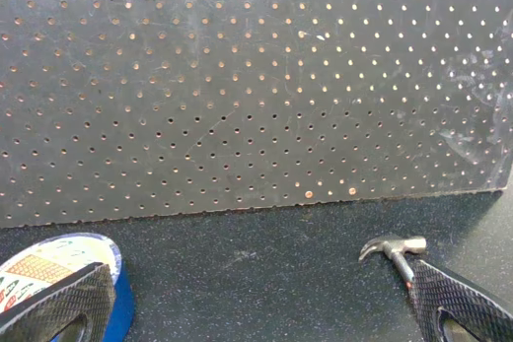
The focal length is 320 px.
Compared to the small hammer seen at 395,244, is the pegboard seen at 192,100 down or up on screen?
up
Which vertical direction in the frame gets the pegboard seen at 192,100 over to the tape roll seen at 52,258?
down
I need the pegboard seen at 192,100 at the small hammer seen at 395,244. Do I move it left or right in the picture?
right
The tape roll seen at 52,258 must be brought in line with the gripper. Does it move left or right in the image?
right
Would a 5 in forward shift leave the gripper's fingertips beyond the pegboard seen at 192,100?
no
